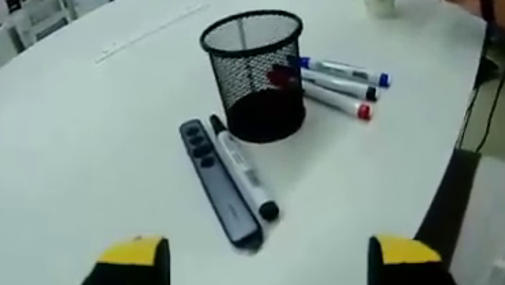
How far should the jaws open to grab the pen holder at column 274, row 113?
7.2 cm
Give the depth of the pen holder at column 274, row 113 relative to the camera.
25.3 cm
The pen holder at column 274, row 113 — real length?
12.9 cm
